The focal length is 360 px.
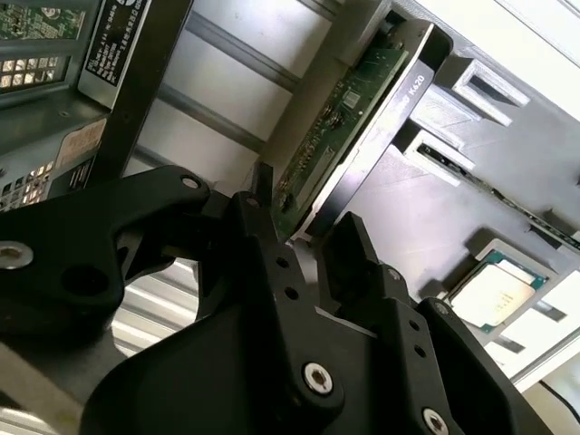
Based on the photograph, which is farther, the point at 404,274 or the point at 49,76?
the point at 404,274

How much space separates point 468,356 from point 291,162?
11.8 centimetres

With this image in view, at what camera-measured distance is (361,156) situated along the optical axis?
0.417 ft

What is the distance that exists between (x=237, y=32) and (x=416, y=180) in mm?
126

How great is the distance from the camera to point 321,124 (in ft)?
0.54

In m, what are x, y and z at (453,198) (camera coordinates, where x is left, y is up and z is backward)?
(-0.098, 0.011, -0.213)

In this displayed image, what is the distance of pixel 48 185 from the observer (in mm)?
155

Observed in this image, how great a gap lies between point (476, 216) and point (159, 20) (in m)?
0.20

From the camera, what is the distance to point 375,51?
13.7 cm

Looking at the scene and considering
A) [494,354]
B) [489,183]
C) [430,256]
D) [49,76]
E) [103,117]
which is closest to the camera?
[49,76]

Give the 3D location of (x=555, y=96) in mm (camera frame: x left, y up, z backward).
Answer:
(-143, 64, -190)

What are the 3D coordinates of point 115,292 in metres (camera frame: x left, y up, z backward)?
(0.031, -0.014, -0.064)

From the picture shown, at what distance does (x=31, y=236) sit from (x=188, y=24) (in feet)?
0.50

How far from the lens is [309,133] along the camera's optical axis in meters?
0.18

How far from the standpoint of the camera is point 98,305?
0.06 metres

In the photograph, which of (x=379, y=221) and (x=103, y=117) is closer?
(x=103, y=117)

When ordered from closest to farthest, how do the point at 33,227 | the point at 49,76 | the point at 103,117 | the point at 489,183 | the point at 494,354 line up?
the point at 33,227
the point at 49,76
the point at 103,117
the point at 489,183
the point at 494,354

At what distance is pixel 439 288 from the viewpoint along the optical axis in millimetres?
238

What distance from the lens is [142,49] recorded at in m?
0.17

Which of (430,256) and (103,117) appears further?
(430,256)

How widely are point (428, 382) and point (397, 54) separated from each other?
3.91 inches

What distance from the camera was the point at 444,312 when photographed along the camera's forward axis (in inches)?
4.35

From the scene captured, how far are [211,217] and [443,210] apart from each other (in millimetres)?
161
